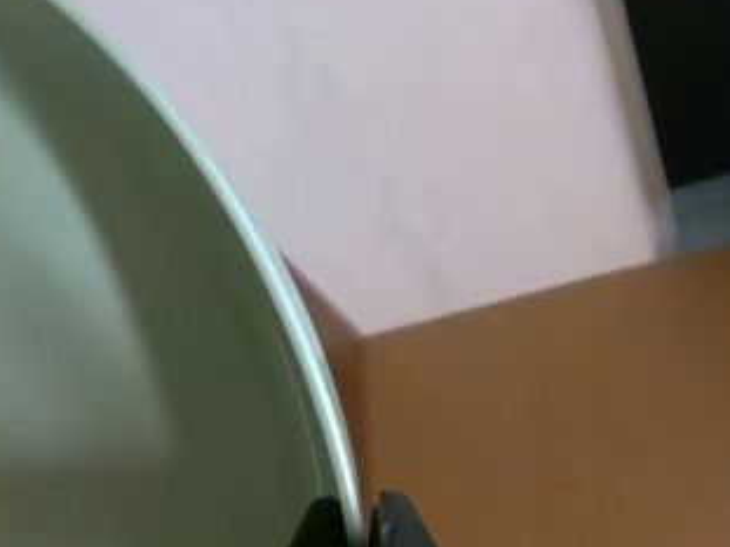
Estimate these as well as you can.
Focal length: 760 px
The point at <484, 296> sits 884 millimeters from the camera.
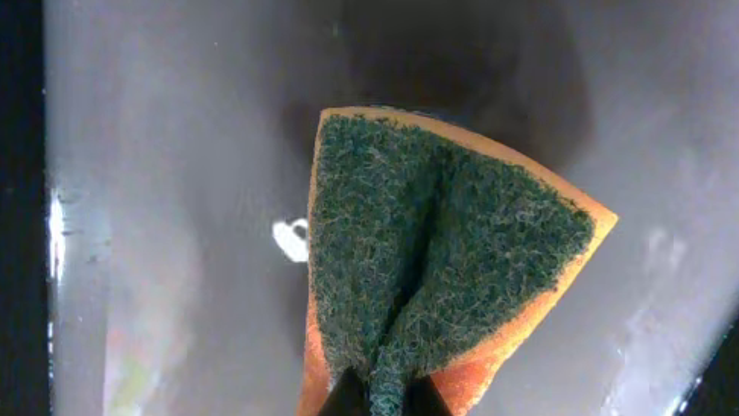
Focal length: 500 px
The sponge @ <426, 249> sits 92 millimeters from the camera.
